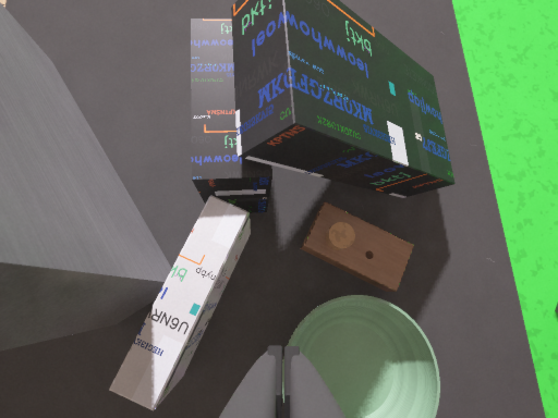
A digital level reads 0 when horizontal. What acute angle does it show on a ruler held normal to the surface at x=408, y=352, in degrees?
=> around 43 deg
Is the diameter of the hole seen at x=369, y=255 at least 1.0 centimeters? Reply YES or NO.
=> NO
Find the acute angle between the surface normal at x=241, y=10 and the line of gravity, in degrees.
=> around 53 deg
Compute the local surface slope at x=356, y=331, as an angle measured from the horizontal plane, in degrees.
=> around 0 deg
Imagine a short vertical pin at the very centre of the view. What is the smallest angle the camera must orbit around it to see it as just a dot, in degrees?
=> around 15 deg
